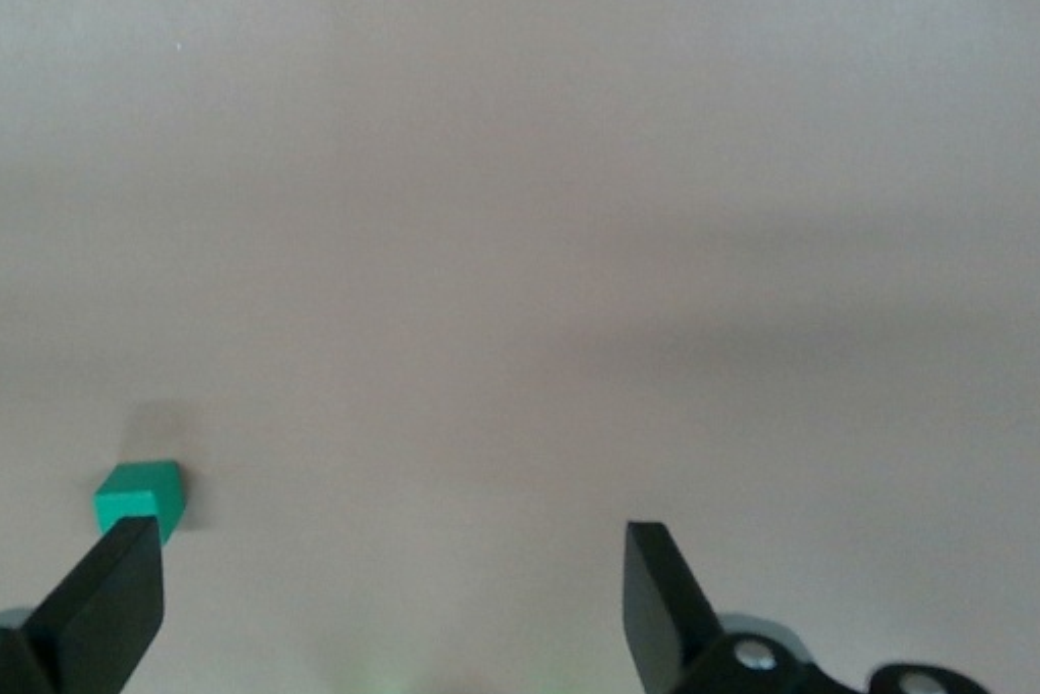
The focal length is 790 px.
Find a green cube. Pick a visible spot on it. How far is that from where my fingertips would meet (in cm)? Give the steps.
Where the fingertips would meet: pixel (401, 541), depth ≈ 16.4 cm
Green cube: pixel (137, 486), depth ≈ 61.2 cm
Ahead = object depth − fingertip depth = 61.2 − 16.4 = 44.8 cm
Right of the fingertips ≈ -23.6 cm
Down from the fingertips ≈ 12.1 cm
Total distance = √(ahead² + right² + down²) = √(44.8² + (-23.6)² + 12.1²) = 52.1 cm
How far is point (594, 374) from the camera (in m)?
0.63
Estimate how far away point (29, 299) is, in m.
0.61
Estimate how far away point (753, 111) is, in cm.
58.3
